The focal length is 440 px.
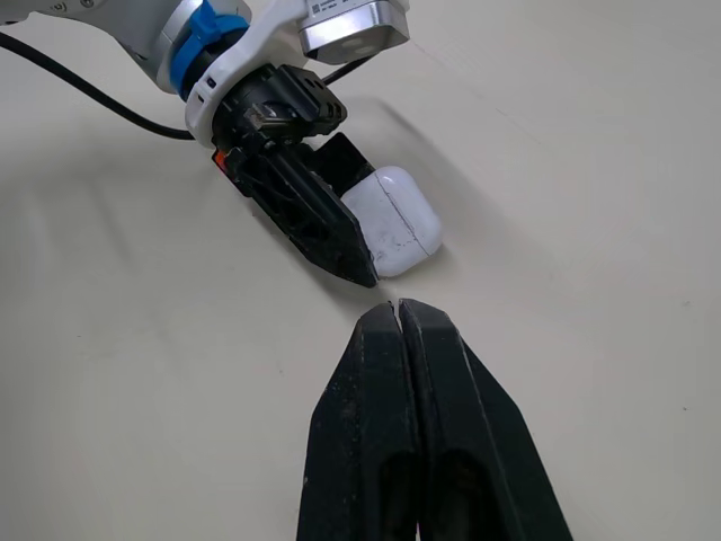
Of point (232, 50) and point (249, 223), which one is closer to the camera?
point (232, 50)

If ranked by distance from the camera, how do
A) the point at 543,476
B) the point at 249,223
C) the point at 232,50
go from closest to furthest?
the point at 543,476 → the point at 232,50 → the point at 249,223

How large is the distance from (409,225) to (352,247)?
37mm

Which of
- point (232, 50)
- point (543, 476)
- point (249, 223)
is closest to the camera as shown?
point (543, 476)

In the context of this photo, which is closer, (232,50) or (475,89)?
(232,50)

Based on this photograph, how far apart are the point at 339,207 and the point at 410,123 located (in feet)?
0.467

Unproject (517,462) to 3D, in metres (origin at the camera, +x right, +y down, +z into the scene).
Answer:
(0.021, 0.026, 0.060)

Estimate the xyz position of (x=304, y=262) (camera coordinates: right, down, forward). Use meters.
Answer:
(-0.032, -0.006, 0.246)

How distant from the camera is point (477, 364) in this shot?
0.073 meters

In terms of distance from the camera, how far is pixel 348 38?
18.6 centimetres

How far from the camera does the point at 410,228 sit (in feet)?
0.733

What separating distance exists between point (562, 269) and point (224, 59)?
198 millimetres

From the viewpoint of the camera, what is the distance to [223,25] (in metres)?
0.207

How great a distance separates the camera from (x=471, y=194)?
0.272 metres

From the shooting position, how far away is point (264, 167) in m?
0.206

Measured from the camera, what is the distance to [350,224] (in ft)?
0.656

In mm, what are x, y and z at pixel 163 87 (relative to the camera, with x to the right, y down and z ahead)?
(-103, -96, 226)

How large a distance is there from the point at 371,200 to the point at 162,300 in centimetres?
12.4

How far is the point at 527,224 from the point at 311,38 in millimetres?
155

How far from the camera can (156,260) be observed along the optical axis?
9.85 inches

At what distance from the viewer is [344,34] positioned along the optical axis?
184 mm

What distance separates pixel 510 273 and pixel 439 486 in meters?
0.192

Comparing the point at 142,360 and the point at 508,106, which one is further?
the point at 508,106
